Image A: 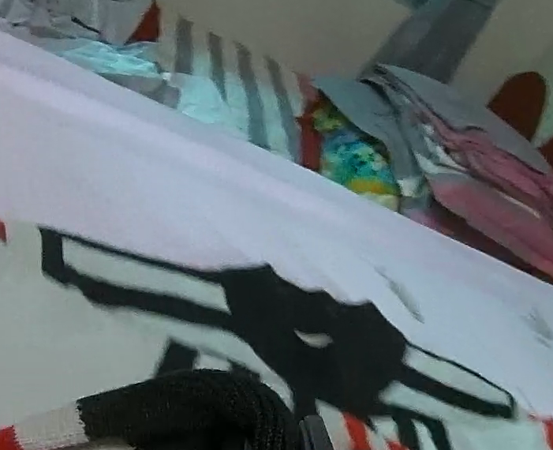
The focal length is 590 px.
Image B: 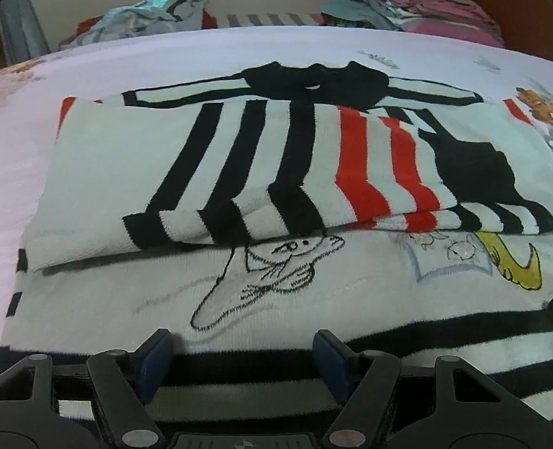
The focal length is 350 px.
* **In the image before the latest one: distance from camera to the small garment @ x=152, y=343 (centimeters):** 30.5
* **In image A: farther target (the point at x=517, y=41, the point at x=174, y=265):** point at x=517, y=41
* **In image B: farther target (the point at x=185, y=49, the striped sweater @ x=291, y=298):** point at x=185, y=49
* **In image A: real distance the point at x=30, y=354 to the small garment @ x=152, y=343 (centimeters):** 7.0
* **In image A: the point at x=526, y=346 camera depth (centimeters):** 56.7
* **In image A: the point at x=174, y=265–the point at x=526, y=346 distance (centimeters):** 39.4
